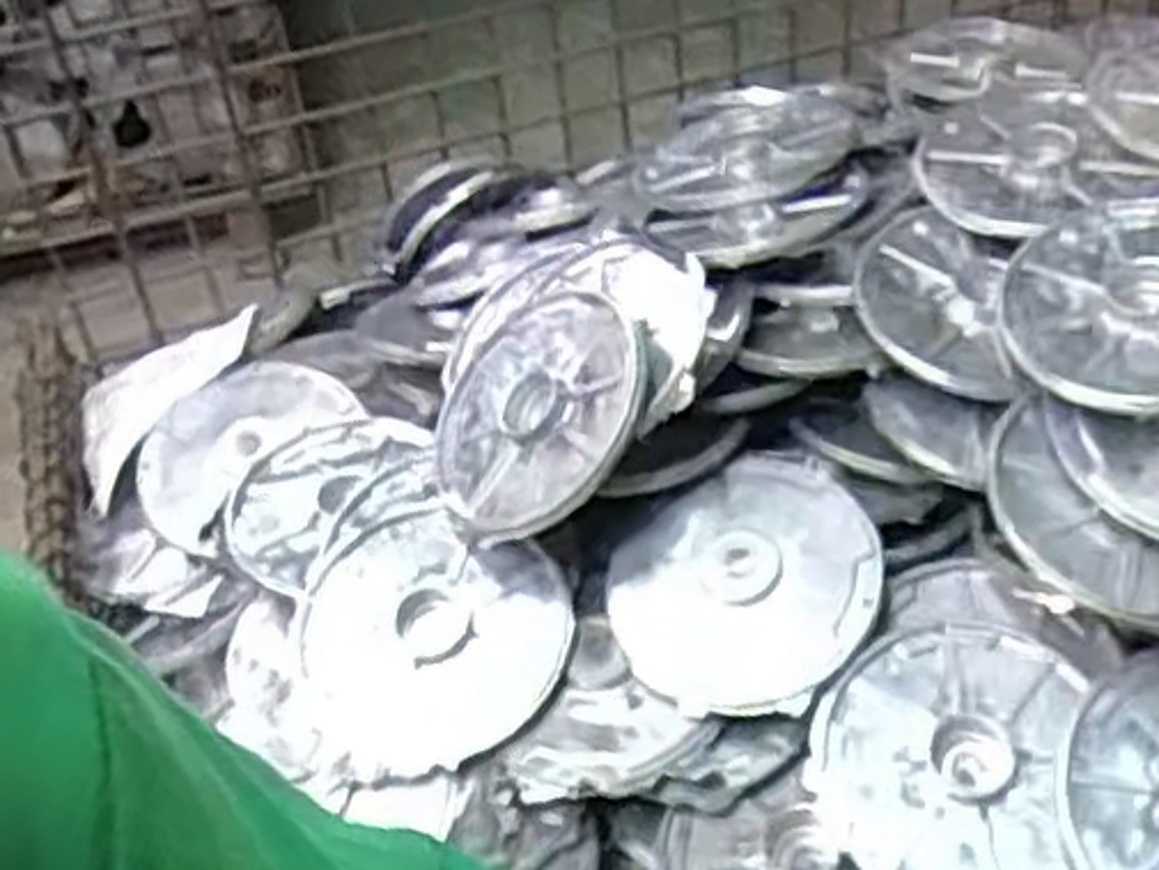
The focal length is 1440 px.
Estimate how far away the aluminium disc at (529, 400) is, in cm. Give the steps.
Edges: (620, 309), (459, 525)
Physical span: about 14.3 cm
Span in the image = sqrt((620 - 459)^2 + (525 - 309)^2) = 269 px
Distance from the camera = focal length * physical span / span in the image = 1440 * 14.3 / 269 = 76.6 cm
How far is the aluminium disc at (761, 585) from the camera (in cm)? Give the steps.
Edges: (604, 585), (884, 585)
Physical span: about 14.3 cm
Span in the image = 884 - 604 = 280 px
Distance from the camera = focal length * physical span / span in the image = 1440 * 14.3 / 280 = 73.5 cm
